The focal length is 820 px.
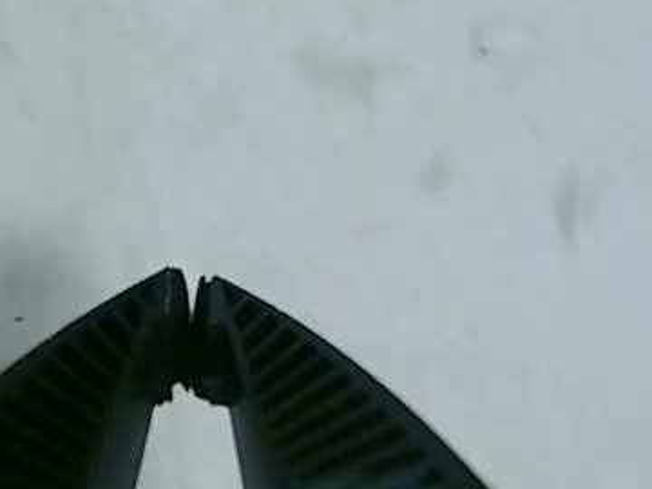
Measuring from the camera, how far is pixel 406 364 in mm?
153

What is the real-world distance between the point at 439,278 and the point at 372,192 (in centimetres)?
2.0

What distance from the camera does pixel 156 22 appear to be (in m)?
0.137

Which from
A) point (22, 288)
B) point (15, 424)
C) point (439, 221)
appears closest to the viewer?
point (15, 424)

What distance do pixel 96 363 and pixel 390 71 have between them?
0.271 ft

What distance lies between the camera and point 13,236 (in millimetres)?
125

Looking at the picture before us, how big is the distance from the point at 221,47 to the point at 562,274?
0.262 ft

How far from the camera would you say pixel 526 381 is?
163 mm

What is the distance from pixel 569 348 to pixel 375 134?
56 mm

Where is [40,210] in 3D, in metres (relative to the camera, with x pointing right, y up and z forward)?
(-0.045, 0.005, 0.127)

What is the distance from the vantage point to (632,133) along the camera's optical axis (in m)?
0.180

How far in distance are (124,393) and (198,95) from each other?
0.060m

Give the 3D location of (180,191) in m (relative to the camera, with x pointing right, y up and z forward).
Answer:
(-0.024, 0.009, 0.137)

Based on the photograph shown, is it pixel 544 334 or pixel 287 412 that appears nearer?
pixel 287 412

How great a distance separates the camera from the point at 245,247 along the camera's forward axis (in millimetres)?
141

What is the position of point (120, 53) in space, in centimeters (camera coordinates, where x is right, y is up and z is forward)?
(-3.4, 3.2, 13.4)

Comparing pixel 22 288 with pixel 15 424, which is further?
pixel 22 288

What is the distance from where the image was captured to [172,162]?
0.137m

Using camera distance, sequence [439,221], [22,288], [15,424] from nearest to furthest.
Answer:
1. [15,424]
2. [22,288]
3. [439,221]

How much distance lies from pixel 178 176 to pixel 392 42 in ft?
0.165

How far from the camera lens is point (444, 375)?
15.6 centimetres

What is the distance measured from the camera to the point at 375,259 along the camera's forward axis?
152 mm
